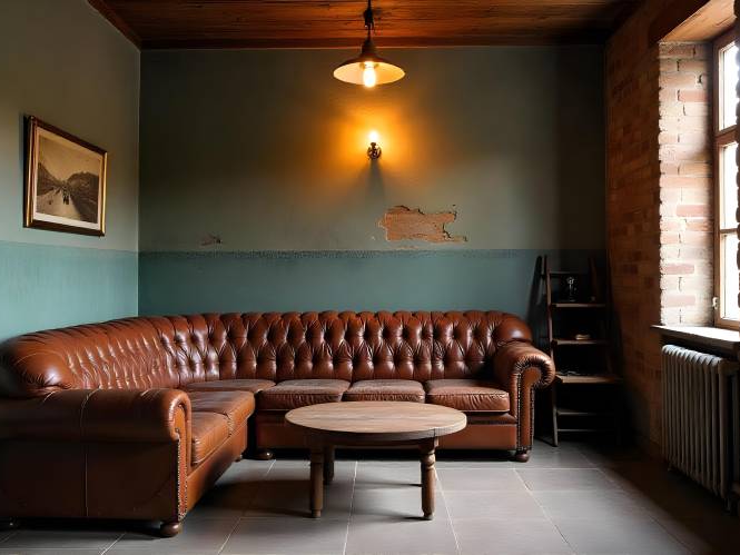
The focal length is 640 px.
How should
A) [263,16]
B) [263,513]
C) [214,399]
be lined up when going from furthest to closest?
[263,16]
[214,399]
[263,513]

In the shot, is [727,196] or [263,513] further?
[727,196]

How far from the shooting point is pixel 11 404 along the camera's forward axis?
306cm

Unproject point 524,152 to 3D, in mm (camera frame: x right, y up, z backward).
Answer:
(1312, 1057, -5444)

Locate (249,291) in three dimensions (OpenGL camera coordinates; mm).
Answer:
(-1035, -125, -5491)

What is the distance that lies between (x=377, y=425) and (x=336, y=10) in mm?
3171

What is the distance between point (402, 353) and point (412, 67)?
96.0 inches

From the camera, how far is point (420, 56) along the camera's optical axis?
5.47 m

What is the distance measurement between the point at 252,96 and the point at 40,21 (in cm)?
193

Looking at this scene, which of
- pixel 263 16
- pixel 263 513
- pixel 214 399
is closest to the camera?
pixel 263 513

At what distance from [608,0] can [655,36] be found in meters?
0.57

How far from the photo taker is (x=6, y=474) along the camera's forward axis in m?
3.12

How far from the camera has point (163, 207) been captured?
18.1ft

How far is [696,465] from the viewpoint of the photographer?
3.63 meters

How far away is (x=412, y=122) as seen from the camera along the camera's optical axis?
5.47 meters

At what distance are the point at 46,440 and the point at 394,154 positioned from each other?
351 cm

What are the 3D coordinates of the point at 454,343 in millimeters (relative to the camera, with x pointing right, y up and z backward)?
(661, -514, -5013)

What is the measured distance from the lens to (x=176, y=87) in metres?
5.54

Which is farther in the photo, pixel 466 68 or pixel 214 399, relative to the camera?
pixel 466 68

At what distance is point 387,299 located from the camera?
17.9 ft

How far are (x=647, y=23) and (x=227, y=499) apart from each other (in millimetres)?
4200

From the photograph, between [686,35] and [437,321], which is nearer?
[686,35]

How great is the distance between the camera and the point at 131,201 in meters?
5.38
